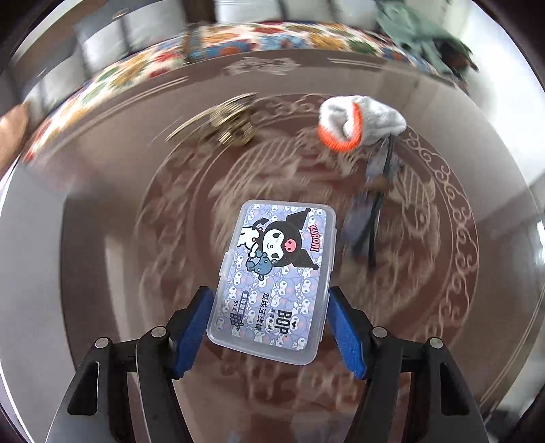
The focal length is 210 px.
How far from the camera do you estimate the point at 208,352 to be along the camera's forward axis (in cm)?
13.2

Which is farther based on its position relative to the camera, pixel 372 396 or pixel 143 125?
pixel 143 125

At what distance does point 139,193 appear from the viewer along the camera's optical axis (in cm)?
17.8

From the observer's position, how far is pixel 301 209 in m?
0.122

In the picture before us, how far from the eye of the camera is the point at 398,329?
13.2 centimetres

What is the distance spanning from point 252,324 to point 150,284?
0.101 m

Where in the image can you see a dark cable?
(375,211)

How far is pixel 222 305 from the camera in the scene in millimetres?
105

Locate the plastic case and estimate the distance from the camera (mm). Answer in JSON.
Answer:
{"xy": [273, 279], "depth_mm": 106}

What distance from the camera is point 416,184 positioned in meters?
0.175

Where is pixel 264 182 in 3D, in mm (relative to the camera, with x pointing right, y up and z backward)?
(-2, 47, -176)

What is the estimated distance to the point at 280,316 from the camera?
9.7 centimetres

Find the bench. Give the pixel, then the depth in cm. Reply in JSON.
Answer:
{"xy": [102, 211], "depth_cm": 17.3}

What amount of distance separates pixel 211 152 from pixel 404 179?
19.9cm

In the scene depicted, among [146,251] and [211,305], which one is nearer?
[211,305]

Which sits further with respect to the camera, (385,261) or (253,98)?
(253,98)

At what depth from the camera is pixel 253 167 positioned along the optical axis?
0.182 m

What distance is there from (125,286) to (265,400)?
0.476 feet

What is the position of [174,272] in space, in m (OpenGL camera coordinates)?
(-0.072, -0.027, -0.152)

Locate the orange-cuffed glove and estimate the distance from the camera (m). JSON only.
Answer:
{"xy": [361, 121], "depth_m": 0.138}

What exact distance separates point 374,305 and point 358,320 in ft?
0.237
